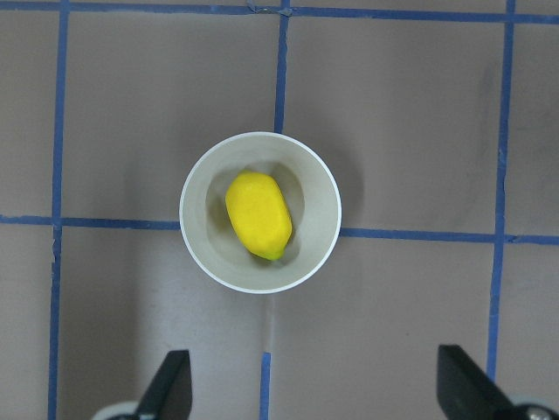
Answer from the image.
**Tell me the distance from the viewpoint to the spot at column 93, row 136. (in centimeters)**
45.0

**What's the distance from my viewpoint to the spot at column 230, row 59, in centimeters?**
44.1

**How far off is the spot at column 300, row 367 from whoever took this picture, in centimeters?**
44.8

